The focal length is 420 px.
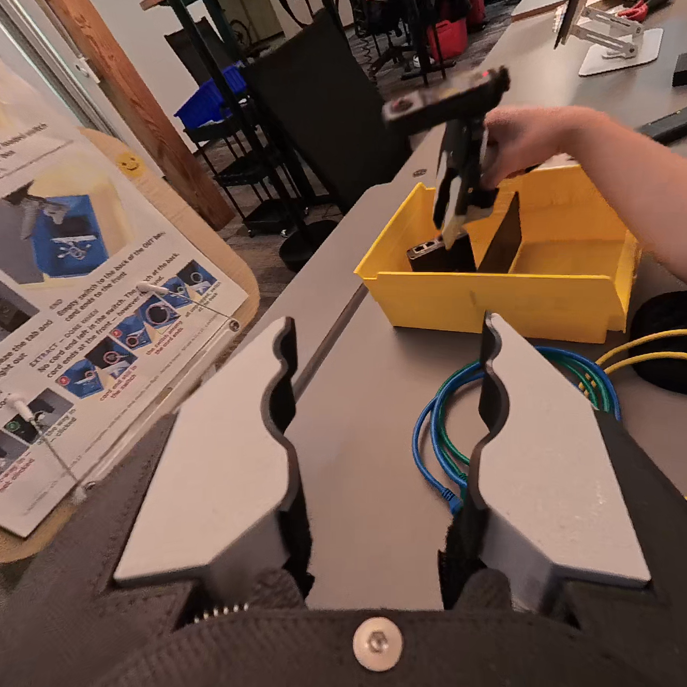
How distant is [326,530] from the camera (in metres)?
0.401

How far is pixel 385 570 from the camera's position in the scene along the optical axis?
0.351 metres

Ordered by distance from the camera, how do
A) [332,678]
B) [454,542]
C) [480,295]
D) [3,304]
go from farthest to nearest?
[480,295] → [3,304] → [454,542] → [332,678]

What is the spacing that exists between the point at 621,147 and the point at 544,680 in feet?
1.554

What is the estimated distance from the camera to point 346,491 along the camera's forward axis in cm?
42.2

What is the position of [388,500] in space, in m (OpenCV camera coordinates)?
(0.046, 0.153, 0.395)

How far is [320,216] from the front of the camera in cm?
272.3

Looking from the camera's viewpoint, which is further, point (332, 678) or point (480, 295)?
point (480, 295)

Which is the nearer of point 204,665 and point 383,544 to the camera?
point 204,665

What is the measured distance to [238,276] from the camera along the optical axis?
491mm

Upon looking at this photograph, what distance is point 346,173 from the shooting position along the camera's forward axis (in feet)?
3.493

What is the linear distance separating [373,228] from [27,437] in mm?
611

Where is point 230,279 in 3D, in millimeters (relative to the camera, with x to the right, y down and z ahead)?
(-120, -69, 485)

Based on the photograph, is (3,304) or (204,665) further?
(3,304)

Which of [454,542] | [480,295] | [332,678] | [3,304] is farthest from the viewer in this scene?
[480,295]

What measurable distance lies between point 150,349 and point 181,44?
11.915 feet

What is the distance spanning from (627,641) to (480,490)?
0.091 ft

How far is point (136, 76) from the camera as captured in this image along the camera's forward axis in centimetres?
267.1

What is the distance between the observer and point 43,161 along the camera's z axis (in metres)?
0.397

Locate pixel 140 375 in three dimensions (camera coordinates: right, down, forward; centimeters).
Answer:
(-18.1, 3.1, 40.8)

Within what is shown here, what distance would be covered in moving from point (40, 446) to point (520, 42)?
1.699 m

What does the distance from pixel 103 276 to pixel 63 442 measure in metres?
0.147

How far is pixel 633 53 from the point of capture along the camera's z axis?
933 mm
